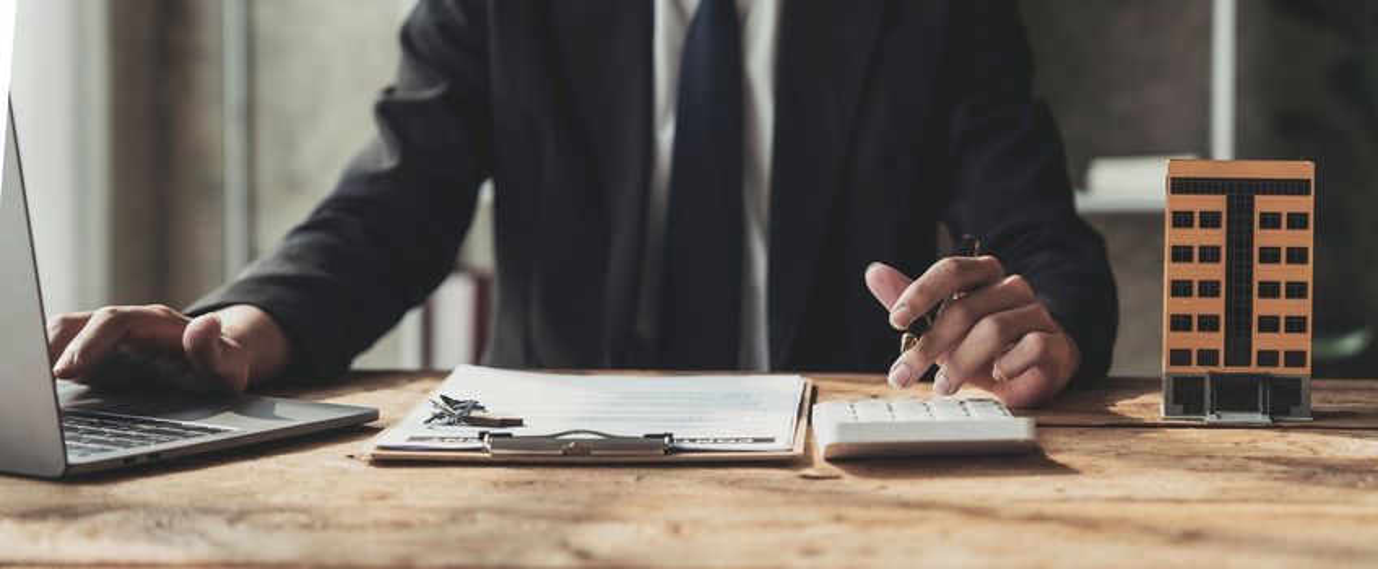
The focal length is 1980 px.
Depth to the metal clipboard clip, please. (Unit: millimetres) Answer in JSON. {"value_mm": 1046}
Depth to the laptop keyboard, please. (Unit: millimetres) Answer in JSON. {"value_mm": 1085}
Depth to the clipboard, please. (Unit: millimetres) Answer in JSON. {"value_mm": 1047}
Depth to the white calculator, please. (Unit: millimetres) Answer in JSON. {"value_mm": 1042}
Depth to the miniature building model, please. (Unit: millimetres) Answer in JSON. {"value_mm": 1119}
